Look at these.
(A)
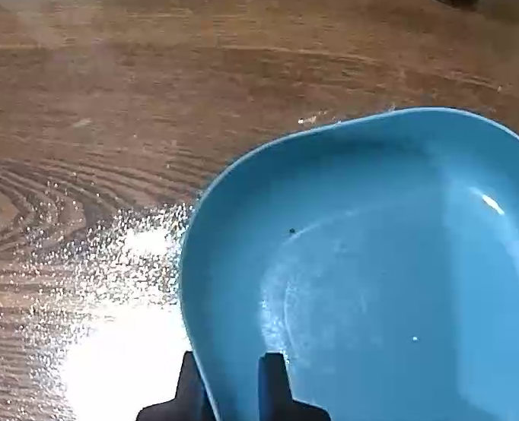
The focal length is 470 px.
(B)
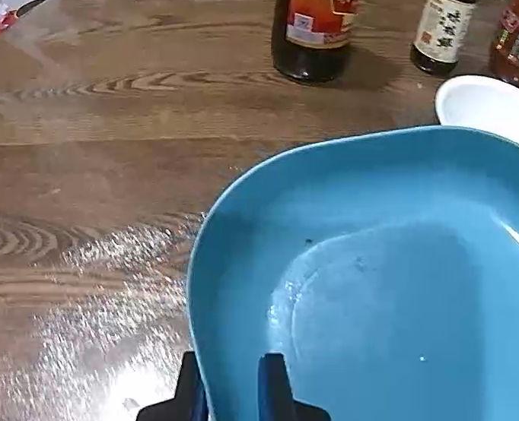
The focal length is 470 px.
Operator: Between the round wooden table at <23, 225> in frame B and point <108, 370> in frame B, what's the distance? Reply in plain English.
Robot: Straight line: 11.1 cm.
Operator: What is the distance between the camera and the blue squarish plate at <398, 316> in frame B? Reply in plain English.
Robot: Close to 13.2 cm.
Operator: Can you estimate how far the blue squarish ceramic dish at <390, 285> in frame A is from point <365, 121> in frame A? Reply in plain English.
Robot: They're about 5.0 cm apart.
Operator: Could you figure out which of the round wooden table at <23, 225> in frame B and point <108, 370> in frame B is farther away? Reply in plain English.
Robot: The round wooden table at <23, 225> in frame B, I'd say.
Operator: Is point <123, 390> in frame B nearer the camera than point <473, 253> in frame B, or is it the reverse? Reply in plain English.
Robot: Point <473, 253> in frame B is closer.
